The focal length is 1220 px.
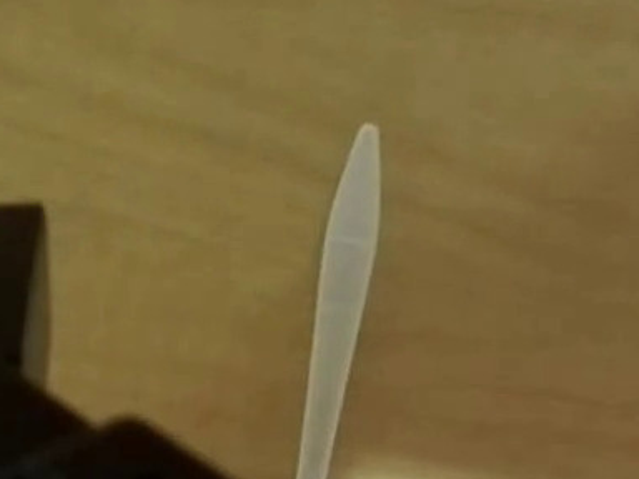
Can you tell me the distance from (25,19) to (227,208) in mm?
64

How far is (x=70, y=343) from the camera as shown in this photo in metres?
0.288

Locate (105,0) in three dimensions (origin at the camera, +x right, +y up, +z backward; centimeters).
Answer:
(-4.8, 5.4, -26.9)

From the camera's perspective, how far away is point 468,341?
27.6 cm

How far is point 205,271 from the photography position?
0.280 meters

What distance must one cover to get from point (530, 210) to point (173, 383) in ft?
0.295

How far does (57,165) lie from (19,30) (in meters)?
0.033

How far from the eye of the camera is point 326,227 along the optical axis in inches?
10.81

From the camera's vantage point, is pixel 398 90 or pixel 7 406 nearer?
pixel 7 406

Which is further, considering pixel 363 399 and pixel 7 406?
pixel 363 399

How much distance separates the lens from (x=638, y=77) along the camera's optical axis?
0.261 m

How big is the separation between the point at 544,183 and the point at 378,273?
0.133ft

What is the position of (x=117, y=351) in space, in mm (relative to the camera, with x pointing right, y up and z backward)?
(-48, -26, -287)

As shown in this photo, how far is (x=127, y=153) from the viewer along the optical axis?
0.905 feet

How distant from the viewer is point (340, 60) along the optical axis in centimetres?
26.6

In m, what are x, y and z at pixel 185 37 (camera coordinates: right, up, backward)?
(-0.030, 0.045, -0.269)

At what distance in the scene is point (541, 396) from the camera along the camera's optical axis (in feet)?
0.910

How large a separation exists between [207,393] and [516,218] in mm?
81

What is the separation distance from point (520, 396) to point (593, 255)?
35 mm

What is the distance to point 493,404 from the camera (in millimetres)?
279
